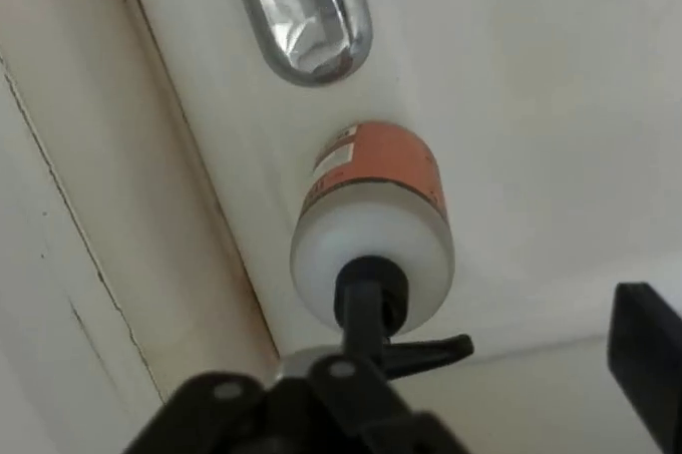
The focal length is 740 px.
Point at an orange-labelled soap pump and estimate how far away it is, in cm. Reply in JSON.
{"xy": [375, 223], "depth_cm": 27.4}
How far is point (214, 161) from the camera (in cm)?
39.3
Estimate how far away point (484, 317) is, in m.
0.427
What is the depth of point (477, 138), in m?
0.384
